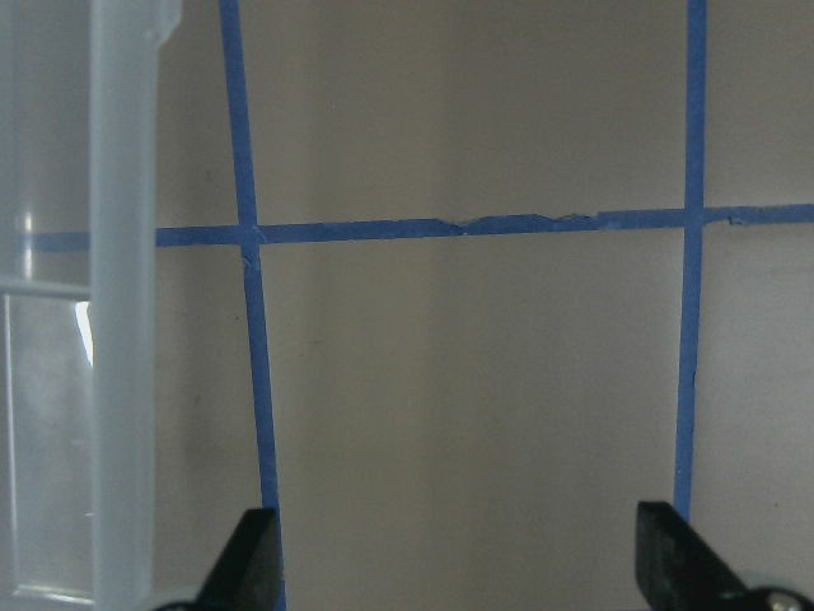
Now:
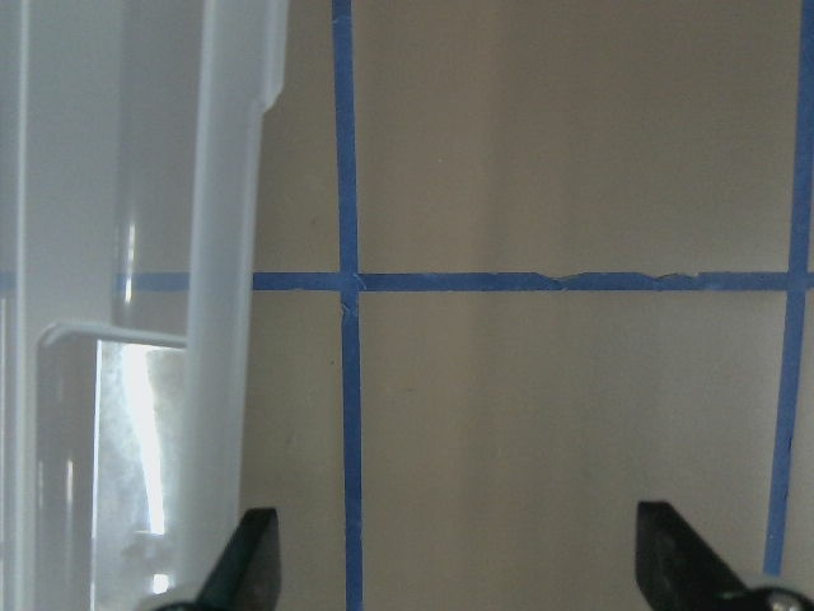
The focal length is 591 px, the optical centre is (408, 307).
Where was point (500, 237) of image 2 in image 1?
[399, 183]
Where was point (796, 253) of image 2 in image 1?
[692, 190]
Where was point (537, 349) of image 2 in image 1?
[441, 295]
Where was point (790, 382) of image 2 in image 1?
[691, 319]
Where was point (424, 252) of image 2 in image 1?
[323, 202]
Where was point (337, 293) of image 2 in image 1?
[237, 247]
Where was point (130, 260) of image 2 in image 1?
[28, 219]
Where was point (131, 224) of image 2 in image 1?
[27, 179]
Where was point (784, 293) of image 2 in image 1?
[681, 229]
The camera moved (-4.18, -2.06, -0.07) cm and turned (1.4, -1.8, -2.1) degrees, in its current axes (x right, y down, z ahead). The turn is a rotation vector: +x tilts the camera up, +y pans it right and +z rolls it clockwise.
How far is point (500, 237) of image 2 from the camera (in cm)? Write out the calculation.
Same point in image 1: (399, 183)
Lens distortion: small
Corrected for the turn = (399, 183) rotated by (-1.4, 1.8, 2.1) degrees = (422, 198)
Parallax in x = 422 - 500 = -78 px
Pixels from centre = 422 - 408 = 14 px
Depth = (focal length * move right - pixels from centre * move ahead) / parallax = (591 * (-4.18) - 14 * (-0.07)) / (-78) = (-2470.38 - (-0.98)) / (-78) = -2469.4 / (-78) = 31.7 cm
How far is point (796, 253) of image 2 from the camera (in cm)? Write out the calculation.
Same point in image 1: (692, 190)
Lens distortion: small
Corrected for the turn = (692, 190) rotated by (-1.4, 1.8, 2.1) degrees = (718, 214)
Parallax in x = 718 - 796 = -78 px
Pixels from centre = 718 - 408 = 310 px
Depth = (focal length * move right - pixels from centre * move ahead) / parallax = (591 * (-4.18) - 310 * (-0.07)) / (-78) = (-2470.38 - (-21.7)) / (-78) = -2448.68 / (-78) = 31.4 cm
